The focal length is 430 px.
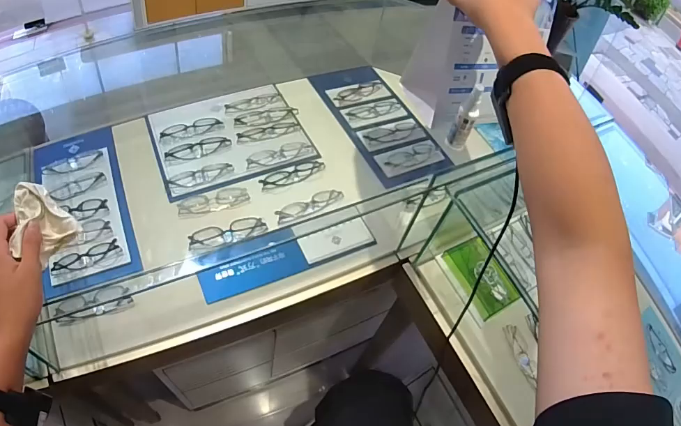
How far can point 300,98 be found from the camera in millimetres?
966

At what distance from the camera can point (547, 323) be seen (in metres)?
0.287

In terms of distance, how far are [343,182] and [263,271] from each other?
24.4 cm

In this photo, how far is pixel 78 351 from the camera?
55.8cm

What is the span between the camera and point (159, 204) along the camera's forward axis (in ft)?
2.444

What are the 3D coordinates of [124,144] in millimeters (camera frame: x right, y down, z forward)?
(-450, -143, 809)

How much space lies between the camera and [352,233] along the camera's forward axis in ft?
2.558

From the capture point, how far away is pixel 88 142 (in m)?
0.796

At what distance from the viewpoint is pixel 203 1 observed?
2098 millimetres

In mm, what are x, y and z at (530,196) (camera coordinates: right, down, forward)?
(166, -14, 348)

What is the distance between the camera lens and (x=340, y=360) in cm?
129.5

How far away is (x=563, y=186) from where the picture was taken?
305 mm

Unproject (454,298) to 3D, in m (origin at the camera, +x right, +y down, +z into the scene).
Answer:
(0.202, 0.152, 0.732)
